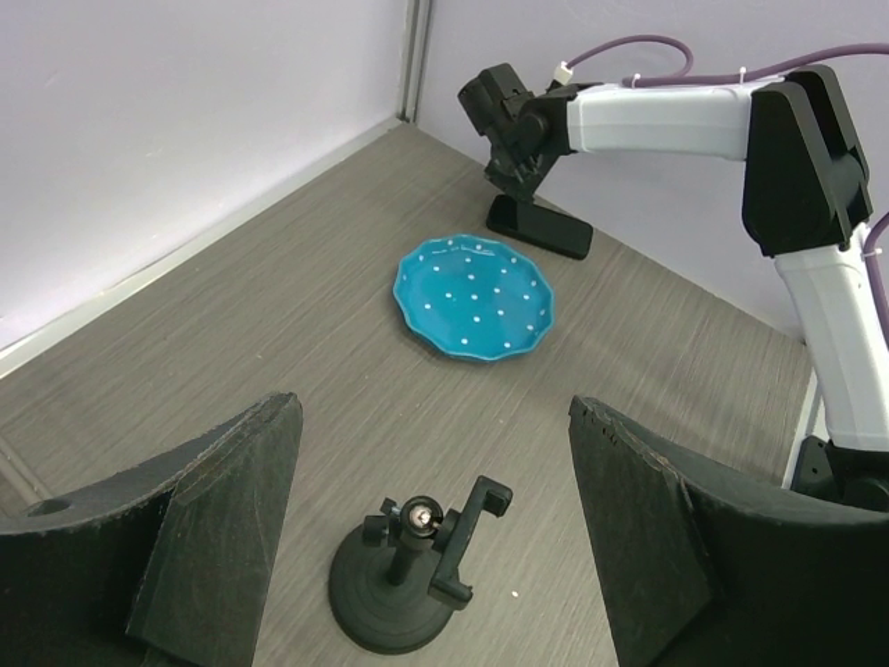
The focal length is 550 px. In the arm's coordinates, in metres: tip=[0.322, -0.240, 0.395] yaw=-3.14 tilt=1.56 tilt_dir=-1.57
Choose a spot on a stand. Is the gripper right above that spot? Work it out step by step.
Stand: at (389, 598)
Going straight down, the gripper lands at: (375, 645)
Error right in the image ≈ 0.009 m
Error up in the image ≈ 0.034 m
Image right, in the arm's axes = (cos(yaw), sin(yaw)) = (cos(-3.14), sin(-3.14)) = (-1.000, -0.002)
Image up, in the arm's axes = (-sin(yaw), cos(yaw)) = (0.002, -1.000)
Move = error right · image right + error up · image up = 0.009 · (-1.000, -0.002) + 0.034 · (0.002, -1.000) = (-0.009, -0.034) m
Target = tip + move = (0.322, -0.240) + (-0.009, -0.034) = (0.313, -0.274) m
Distance to move = √((-0.009)² + (-0.034)²) = 0.035 m
Lined up (within 0.02 m)? 0.035 ≥ 0.02, so no
